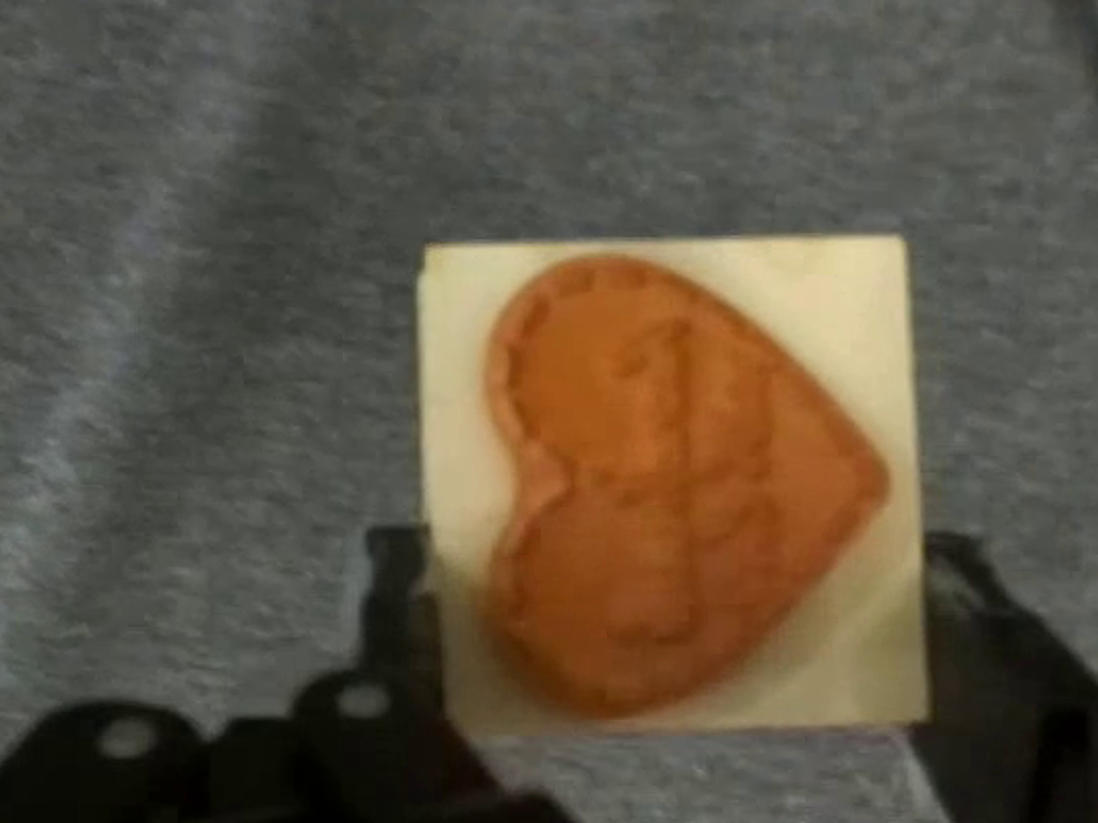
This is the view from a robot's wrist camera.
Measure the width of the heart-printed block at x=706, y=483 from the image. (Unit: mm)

39 millimeters

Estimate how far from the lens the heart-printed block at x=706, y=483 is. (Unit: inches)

5.9 inches

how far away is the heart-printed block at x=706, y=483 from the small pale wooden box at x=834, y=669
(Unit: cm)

2.3 centimeters

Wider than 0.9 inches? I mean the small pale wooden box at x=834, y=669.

yep

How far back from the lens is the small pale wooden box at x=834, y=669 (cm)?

15.2 centimeters

